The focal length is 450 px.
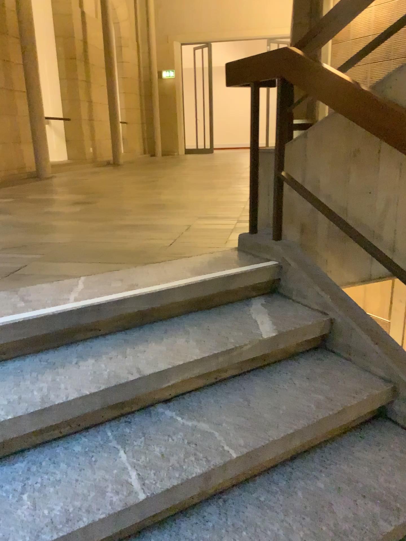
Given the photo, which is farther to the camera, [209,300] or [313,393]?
[209,300]

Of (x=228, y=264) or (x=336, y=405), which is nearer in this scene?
(x=336, y=405)

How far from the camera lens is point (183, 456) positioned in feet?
4.30

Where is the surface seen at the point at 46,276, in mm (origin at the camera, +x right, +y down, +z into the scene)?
(-684, 54, 1983)

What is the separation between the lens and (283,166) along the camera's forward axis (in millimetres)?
2123

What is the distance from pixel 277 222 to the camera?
2229 mm

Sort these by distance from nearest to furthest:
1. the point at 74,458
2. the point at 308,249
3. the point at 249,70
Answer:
the point at 74,458
the point at 249,70
the point at 308,249

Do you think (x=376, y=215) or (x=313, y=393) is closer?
(x=313, y=393)

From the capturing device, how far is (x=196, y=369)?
5.23 feet

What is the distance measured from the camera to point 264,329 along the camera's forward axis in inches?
70.3

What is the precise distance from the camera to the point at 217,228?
284 centimetres

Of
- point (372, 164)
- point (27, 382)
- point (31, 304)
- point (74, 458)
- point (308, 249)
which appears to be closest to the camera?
point (74, 458)

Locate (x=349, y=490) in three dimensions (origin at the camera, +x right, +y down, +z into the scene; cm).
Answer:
(45, 69, 137)

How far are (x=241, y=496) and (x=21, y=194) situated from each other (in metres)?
4.11

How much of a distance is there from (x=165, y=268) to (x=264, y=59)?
3.39 ft

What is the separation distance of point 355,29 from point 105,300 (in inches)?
162

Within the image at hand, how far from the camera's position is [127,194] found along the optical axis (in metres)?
4.38

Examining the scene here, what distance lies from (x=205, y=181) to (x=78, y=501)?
410cm

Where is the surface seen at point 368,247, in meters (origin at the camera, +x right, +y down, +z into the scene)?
(0.70, -0.07, 1.90)

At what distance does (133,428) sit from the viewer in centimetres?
144

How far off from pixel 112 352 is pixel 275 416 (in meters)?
0.60

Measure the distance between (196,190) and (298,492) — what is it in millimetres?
3404

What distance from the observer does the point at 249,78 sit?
210 centimetres
